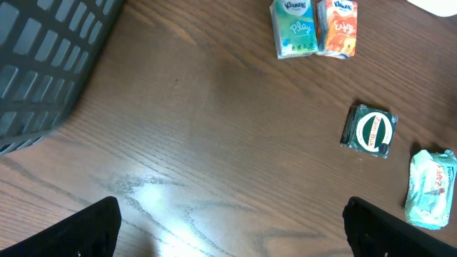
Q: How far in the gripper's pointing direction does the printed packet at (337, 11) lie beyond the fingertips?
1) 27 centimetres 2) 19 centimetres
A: 1
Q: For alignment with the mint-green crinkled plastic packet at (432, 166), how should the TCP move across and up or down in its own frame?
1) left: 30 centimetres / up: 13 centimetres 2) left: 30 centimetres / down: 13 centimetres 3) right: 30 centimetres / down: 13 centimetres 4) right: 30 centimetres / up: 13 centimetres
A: 3
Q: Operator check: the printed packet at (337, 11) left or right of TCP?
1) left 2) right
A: 2
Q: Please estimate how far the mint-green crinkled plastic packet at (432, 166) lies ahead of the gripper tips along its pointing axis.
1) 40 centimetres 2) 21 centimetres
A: 2
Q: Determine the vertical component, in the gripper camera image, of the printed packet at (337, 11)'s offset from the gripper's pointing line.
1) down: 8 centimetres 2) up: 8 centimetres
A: 2
